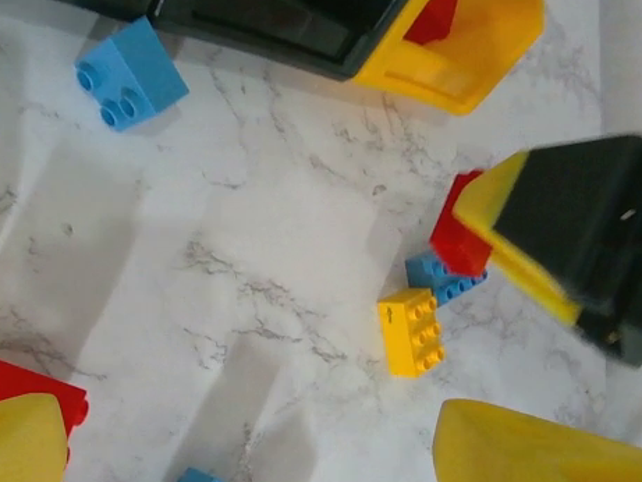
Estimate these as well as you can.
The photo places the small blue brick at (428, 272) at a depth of 345 millimeters.
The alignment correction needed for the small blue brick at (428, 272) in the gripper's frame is 111 millimeters to the right and 107 millimeters down.
